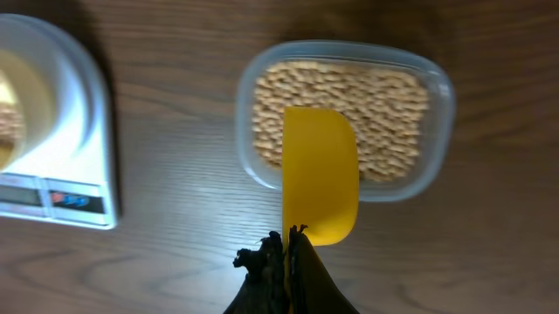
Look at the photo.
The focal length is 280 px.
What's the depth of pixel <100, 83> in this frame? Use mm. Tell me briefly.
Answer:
I'd estimate 276 millimeters.
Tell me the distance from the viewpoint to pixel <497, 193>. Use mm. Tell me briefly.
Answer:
Roughly 296 millimeters from the viewpoint.
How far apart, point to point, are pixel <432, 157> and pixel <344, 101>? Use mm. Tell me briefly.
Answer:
~82 millimeters
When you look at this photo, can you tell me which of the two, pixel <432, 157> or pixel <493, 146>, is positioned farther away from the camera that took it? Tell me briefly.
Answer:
Looks like pixel <493, 146>.
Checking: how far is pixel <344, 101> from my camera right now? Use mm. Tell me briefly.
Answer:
I'd say 233 millimeters.
